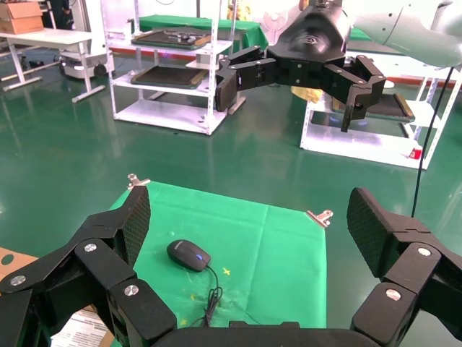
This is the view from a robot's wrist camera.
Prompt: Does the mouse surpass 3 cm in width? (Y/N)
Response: Y

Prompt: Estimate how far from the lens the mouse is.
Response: 69.4 cm.

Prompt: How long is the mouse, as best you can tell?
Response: 9.6 cm.

